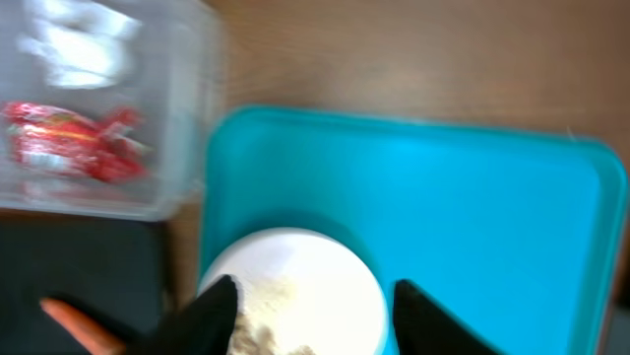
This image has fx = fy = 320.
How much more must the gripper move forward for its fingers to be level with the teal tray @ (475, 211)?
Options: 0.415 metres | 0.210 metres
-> 0.210 metres
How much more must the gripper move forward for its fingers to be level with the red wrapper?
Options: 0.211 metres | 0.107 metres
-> 0.211 metres
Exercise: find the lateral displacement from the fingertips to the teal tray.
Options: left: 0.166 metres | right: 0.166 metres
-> right: 0.166 metres
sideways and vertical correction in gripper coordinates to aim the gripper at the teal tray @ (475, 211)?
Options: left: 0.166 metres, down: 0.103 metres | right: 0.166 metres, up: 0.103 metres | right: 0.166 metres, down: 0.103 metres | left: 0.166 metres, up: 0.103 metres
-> right: 0.166 metres, down: 0.103 metres
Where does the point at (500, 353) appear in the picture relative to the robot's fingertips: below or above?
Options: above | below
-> below
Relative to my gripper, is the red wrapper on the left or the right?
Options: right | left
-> left
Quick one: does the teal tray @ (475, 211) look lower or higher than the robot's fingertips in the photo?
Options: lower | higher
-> higher
